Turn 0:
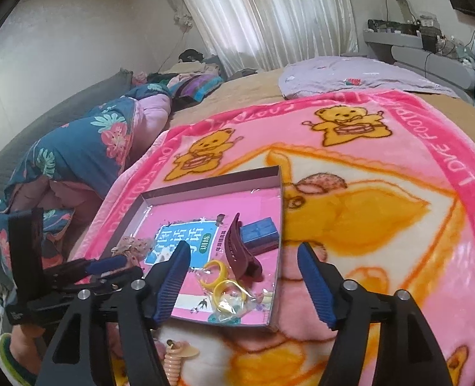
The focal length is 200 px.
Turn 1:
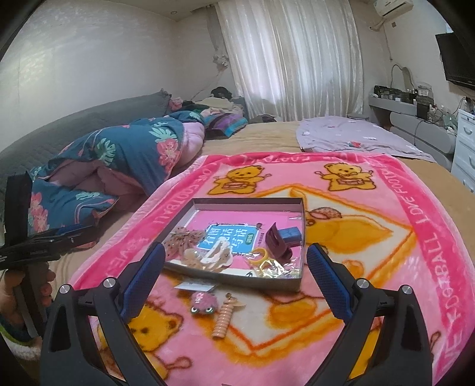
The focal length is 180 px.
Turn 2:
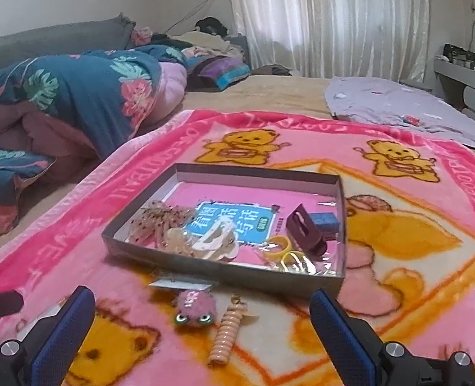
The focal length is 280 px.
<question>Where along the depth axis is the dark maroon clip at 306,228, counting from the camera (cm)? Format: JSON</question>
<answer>{"value_cm": 34.5}</answer>
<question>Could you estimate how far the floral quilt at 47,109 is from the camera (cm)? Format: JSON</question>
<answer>{"value_cm": 48.3}</answer>
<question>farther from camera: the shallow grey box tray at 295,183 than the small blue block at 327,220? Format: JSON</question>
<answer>{"value": true}</answer>
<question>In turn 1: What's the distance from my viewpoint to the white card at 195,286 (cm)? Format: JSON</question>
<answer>{"value_cm": 27.9}</answer>
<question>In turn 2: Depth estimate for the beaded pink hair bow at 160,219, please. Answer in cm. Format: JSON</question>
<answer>{"value_cm": 37.2}</answer>
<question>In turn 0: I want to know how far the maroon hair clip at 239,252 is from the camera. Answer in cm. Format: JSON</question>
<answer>{"value_cm": 20.7}</answer>
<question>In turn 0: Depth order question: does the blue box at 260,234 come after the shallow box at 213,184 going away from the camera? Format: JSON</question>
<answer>{"value": false}</answer>
